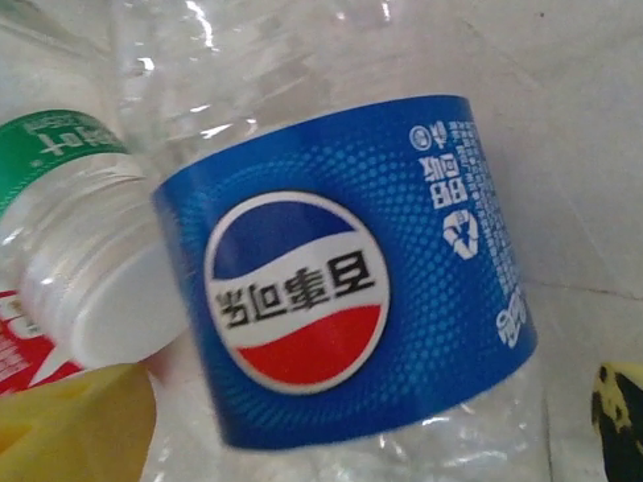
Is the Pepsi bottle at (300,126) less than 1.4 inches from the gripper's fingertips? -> No
